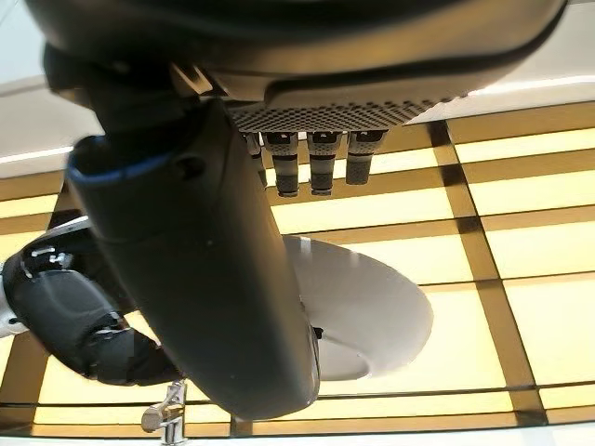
> What depth would a depth sensor at the camera report for the point at <218, 256>? Use inches. Answer in JSON.
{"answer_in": 2.4}
> Hey, which is nearer the camera, the point at <423, 32> or the point at <276, 393>? Answer in JSON.
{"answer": "point at <423, 32>"}
> From this vantage point, how far off is the point at <371, 371>? Use inches. Answer in JSON.
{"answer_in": 8.1}
> how far between the point at <218, 256> and the point at <423, 32>
Use inches. Answer in JSON.
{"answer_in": 2.1}
> Say how far the point at <429, 73> is from the point at <46, 295>. Use inches. Answer in JSON.
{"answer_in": 11.6}
> The point at <28, 325> is how far from the point at <276, 393>? Use inches. Answer in JSON.
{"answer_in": 10.0}
> I'd like the distance from the camera to the point at <28, 325>. Use inches. Answer in JSON.
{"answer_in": 9.1}
